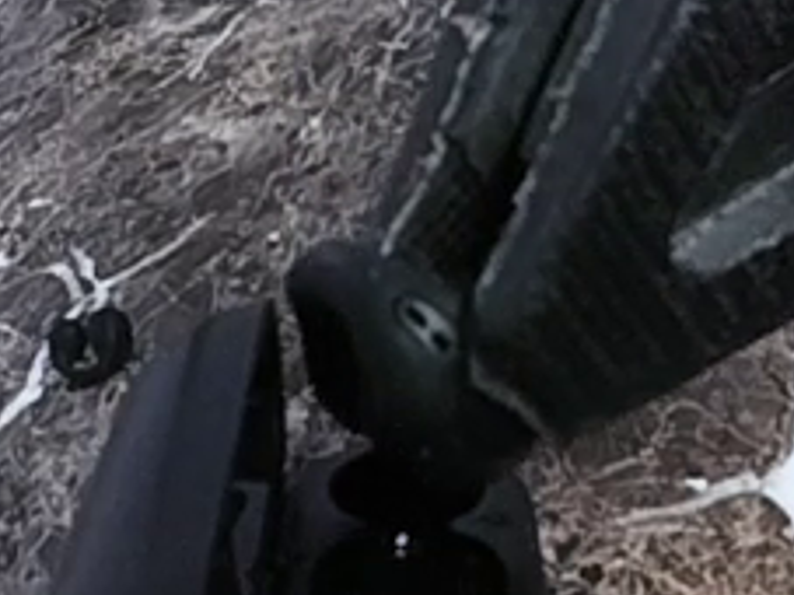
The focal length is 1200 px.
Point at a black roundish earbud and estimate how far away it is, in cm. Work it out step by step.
Location: (89, 348)
Edge pixels: (49, 358), (135, 338)
Span in pixels = sqrt((135 - 49)**2 + (358 - 338)**2) = 88 px
Real span ~ 2.7 cm
Depth = focal length * real span / span in pixels = 1200 * 2.7 / 88 = 36.8 cm
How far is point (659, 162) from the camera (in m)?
0.087
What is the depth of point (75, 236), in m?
0.398
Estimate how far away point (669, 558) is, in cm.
26.8
